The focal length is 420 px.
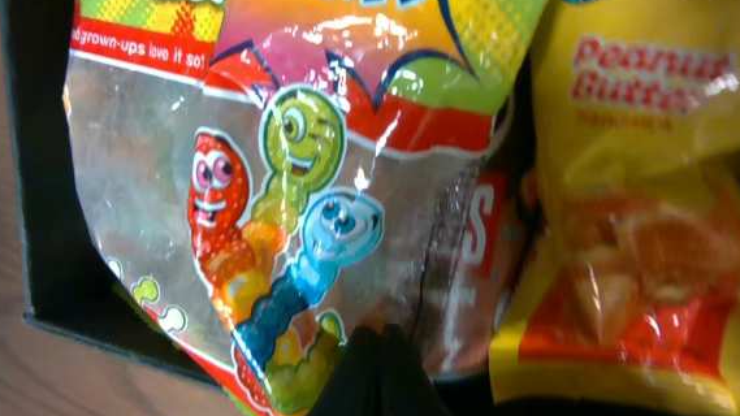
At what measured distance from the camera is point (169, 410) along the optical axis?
0.761ft

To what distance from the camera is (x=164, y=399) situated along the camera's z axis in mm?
232

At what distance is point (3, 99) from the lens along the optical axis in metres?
0.23

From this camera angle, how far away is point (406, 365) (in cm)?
7.4

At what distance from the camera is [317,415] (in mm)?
60

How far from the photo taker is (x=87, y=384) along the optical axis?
0.25 metres

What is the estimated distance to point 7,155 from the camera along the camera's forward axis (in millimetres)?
238

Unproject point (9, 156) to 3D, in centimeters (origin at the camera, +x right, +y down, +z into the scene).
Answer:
(-20.5, -2.9, 23.8)

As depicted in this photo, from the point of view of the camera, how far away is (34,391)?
270 millimetres

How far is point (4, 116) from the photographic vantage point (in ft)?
0.76
